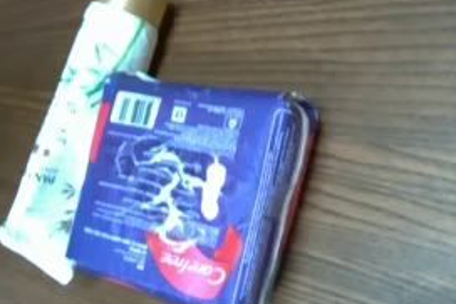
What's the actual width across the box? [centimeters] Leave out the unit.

12.5

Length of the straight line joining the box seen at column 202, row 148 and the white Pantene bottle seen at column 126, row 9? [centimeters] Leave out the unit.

12.5

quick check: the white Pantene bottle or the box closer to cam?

box

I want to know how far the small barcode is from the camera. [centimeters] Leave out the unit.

31.6

